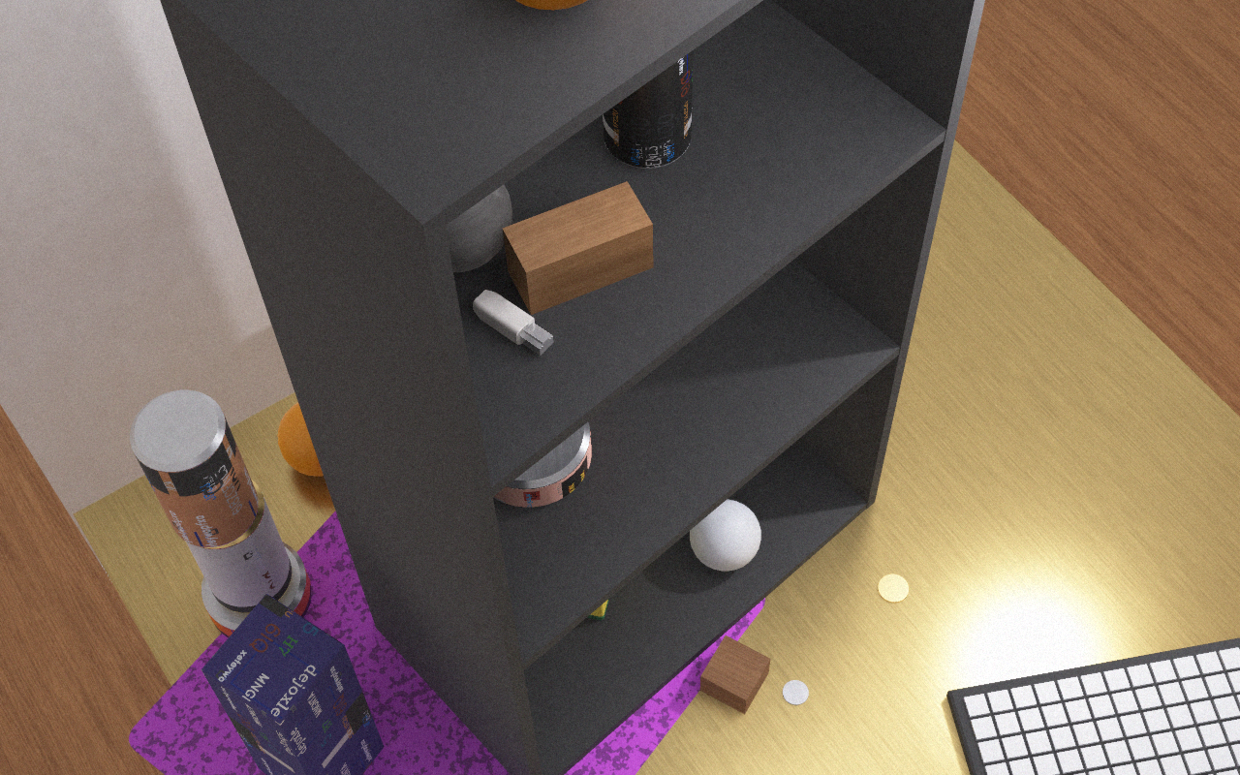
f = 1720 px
Query: I'm wondering how far the spot at pixel column 1114, row 695 is from the box at column 294, row 696. I need it in metres. Answer in JSON.
Result: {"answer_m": 0.635}
Query: Say how much deeper the spot at pixel column 615, row 708 sits than the box at column 294, row 696. I need it in metres. Answer in JSON.
Result: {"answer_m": 0.191}
Query: Now find how far the spot at pixel column 460, row 573 is from the block at column 578, row 247. I need it in metres. Answer in JSON.
Result: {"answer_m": 0.227}
Query: camera to the spot at pixel column 1114, row 695 longer than camera to the block at column 578, row 247? Answer in JSON.
Result: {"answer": true}
Query: Need to know the nearer one: the spot at pixel column 460, row 573 or the spot at pixel column 169, row 337. Answer in JSON.
Result: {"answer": "spot at pixel column 460, row 573"}
Query: Which one's nearer, the spot at pixel column 732, row 227 or the can at column 195, row 468? Answer in JSON.
Result: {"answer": "spot at pixel column 732, row 227"}
